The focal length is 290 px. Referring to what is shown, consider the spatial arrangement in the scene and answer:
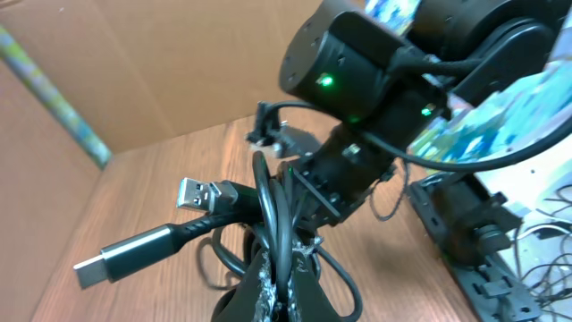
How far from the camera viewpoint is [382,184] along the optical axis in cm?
57.4

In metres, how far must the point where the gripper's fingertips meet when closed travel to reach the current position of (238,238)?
0.493

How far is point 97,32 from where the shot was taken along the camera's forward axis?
0.659 m

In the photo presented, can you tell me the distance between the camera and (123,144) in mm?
877

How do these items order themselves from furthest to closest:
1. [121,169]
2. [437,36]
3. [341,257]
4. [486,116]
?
[486,116] → [121,169] → [341,257] → [437,36]

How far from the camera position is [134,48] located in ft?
2.276

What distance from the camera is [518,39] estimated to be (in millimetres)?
167

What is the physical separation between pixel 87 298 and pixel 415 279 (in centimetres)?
59.0

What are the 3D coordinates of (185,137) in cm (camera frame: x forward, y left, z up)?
(87.0, 30.4, 7.3)

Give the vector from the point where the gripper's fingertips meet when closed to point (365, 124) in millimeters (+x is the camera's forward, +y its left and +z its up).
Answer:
(126, -61, 62)

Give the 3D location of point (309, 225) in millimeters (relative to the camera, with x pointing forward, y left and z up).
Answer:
(235, -18, -52)

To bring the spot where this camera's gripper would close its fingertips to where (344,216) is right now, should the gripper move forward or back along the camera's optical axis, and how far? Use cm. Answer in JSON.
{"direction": "forward", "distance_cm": 14.5}

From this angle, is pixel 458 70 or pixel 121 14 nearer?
pixel 458 70

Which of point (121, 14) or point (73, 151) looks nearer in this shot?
point (121, 14)

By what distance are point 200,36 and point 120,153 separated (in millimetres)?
455

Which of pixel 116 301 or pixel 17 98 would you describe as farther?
pixel 17 98

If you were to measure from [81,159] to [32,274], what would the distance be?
314mm

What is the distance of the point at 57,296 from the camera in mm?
564

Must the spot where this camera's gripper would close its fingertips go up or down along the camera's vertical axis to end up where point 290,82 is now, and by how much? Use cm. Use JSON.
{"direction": "up", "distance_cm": 8.8}

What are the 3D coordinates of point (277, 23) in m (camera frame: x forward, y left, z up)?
(0.699, 0.023, 0.333)

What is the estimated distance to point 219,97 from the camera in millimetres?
810

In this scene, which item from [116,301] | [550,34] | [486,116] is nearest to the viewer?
[550,34]

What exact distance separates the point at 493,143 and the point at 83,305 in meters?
1.292

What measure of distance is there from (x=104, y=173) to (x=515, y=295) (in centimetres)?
95.0

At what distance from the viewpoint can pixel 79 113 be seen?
789 millimetres

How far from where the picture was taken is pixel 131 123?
2.730 feet

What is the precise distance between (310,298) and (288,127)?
9.49 inches
